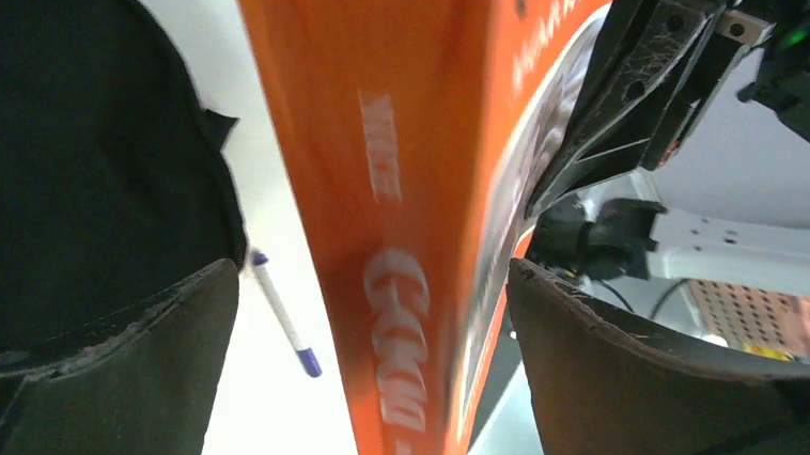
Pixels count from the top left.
Along the approach vector, what's the offset from the TCP to the bag at column 82, row 236? -> around 6.5 centimetres
Which side of the fingers is the bag at column 82, row 236 on, and how far over? -> left by 15.6 centimetres
